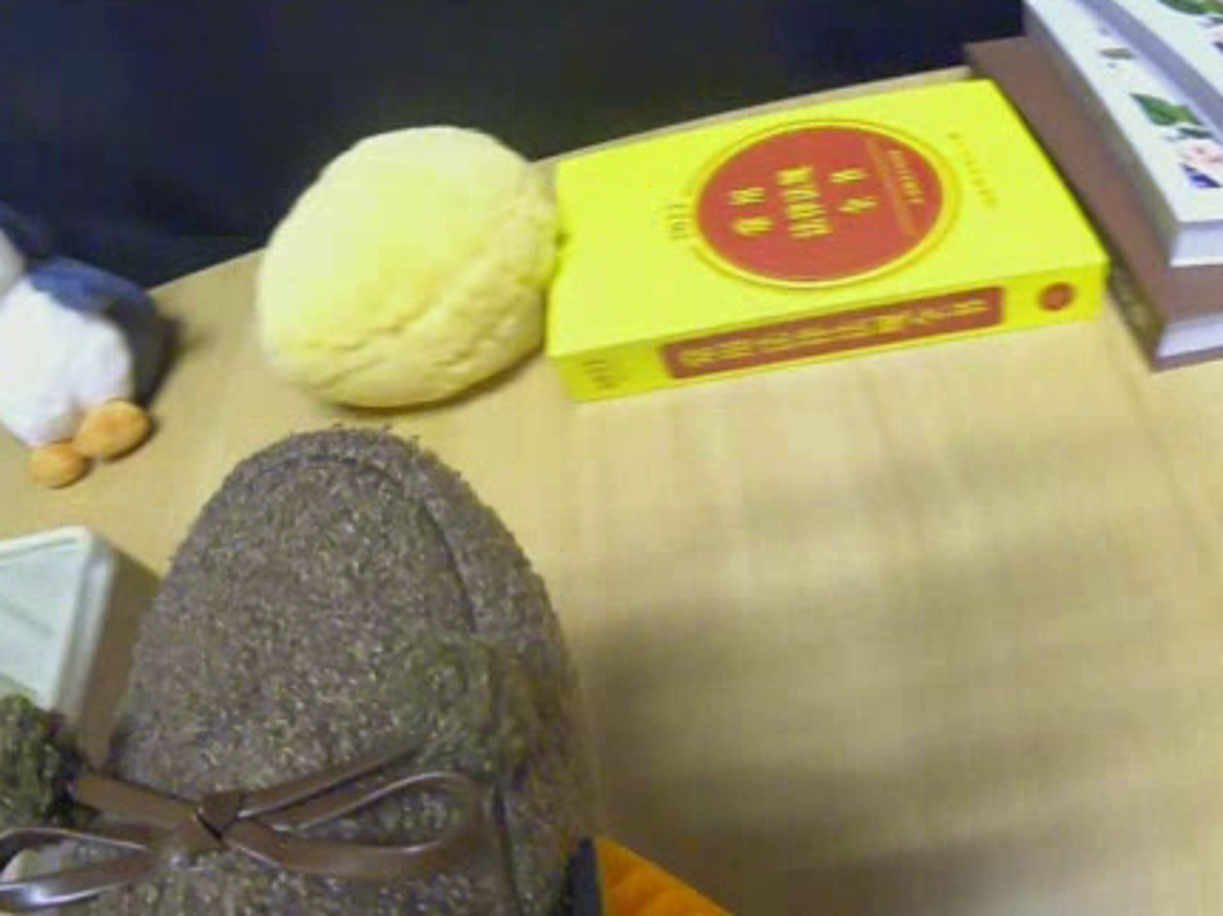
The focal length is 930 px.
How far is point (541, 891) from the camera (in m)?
0.118
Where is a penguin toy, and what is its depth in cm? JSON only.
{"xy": [29, 331], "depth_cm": 53.2}
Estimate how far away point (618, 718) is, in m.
0.359
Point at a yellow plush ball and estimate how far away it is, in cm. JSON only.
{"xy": [405, 263], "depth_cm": 42.5}
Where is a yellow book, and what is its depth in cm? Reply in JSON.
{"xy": [817, 231], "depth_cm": 43.0}
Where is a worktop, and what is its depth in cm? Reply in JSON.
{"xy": [1198, 638], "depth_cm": 28.3}
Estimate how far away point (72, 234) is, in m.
0.856
